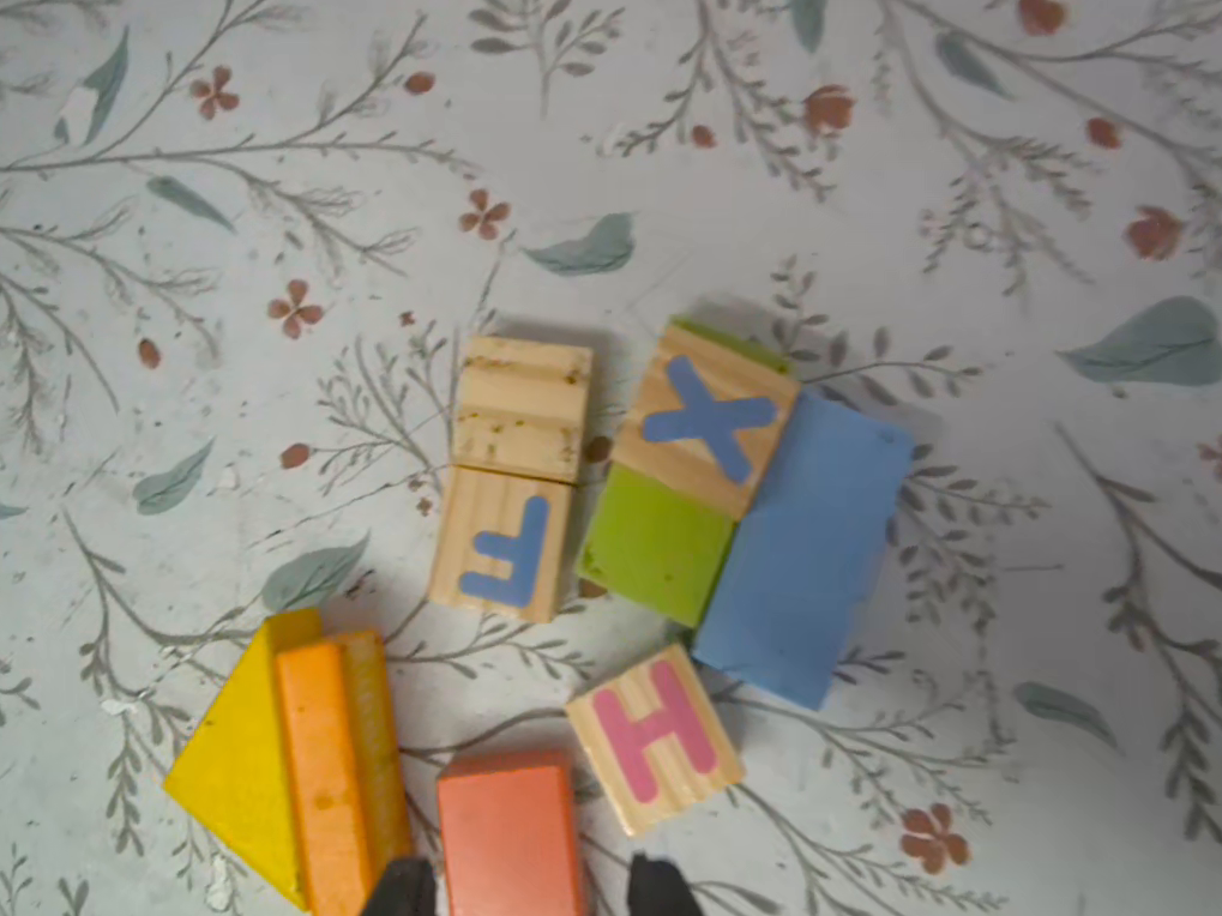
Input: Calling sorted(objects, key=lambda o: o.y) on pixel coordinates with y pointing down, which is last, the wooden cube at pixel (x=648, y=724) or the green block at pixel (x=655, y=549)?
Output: the wooden cube
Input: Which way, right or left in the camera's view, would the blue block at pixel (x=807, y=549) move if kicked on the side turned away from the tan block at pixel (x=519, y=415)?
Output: left
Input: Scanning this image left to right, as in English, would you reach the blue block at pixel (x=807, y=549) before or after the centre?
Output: after
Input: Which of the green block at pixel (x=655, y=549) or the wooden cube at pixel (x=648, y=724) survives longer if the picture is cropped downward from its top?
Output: the wooden cube
